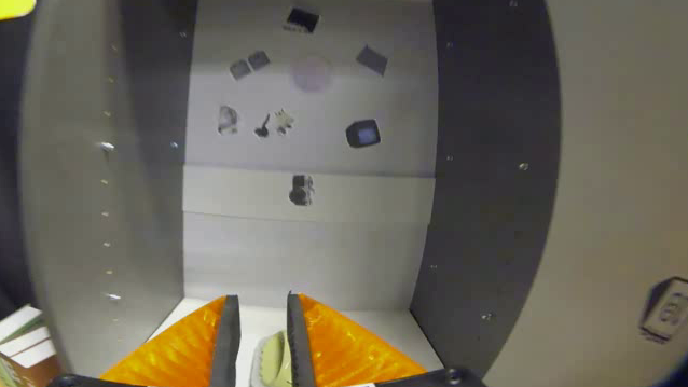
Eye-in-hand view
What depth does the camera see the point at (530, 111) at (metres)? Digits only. 0.275
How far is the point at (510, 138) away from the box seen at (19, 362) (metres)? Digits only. 0.650
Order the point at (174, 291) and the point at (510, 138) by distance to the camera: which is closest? point at (510, 138)
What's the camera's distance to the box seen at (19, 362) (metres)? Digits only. 0.259
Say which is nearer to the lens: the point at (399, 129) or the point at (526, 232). point at (526, 232)
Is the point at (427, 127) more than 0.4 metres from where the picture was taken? Yes
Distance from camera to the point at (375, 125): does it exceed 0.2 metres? Yes
